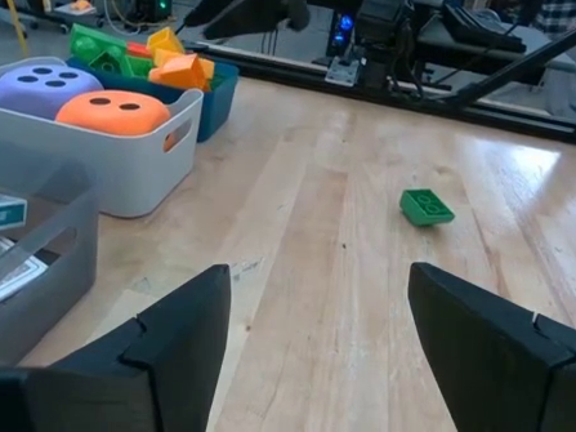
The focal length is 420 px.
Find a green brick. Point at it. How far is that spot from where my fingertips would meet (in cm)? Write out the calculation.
Where the fingertips would meet: at (318, 276), depth ≈ 11.0 cm
Green brick: at (425, 212), depth ≈ 41.2 cm
Ahead = object depth - fingertip depth = 41.2 - 11.0 = 30.2 cm
Right of the fingertips ≈ 13.5 cm
Down from the fingertips ≈ -1.1 cm
Distance = sqrt(ahead^2 + right^2 + down^2) = sqrt(30.2^2 + 13.5^2 + (-1.1)^2) = 33.1 cm
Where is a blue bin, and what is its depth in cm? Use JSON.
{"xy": [217, 105], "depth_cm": 49.9}
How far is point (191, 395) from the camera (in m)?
0.07
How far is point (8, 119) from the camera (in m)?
0.33
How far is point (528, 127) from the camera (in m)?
0.68
